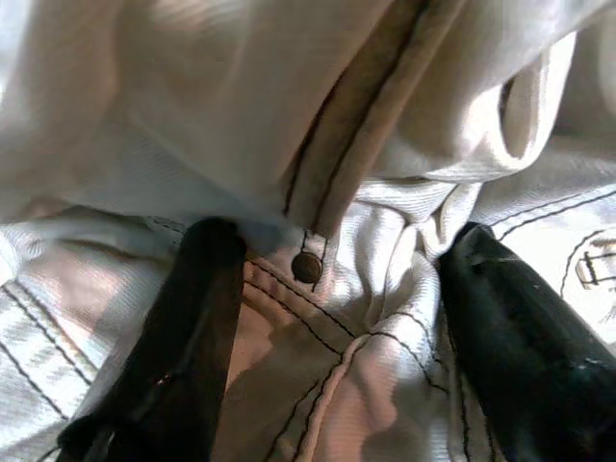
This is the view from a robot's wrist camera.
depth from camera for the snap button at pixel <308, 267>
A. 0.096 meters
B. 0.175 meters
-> A. 0.096 meters
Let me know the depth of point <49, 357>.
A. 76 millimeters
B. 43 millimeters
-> A. 76 millimeters
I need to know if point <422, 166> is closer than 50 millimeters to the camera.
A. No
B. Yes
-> A. No
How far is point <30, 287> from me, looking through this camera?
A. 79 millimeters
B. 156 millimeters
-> A. 79 millimeters
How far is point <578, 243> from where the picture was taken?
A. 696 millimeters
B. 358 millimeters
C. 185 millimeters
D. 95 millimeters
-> D. 95 millimeters
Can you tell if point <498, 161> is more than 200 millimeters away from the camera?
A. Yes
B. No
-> B. No
